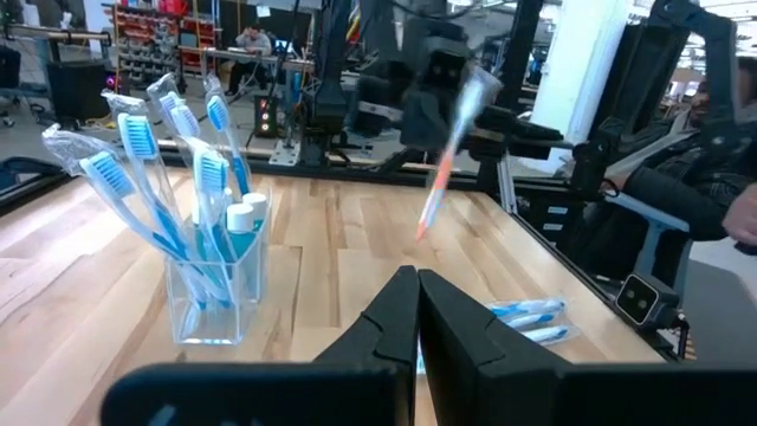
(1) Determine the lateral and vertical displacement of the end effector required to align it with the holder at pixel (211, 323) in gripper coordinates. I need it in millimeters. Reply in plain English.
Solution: To center the holder at pixel (211, 323) on the tool axis, the gripper moves 171mm to the left and 161mm down.
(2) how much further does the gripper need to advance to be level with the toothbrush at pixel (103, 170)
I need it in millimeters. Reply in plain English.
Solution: Still 132mm.
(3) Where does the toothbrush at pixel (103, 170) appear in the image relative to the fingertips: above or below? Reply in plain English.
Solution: In the image, the toothbrush at pixel (103, 170) is above the fingertips.
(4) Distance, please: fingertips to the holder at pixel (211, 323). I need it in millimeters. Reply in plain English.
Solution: That's about 312mm.
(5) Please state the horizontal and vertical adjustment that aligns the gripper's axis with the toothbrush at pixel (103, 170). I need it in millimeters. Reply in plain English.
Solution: Move 182mm to the left and 2mm up to align with the toothbrush at pixel (103, 170).
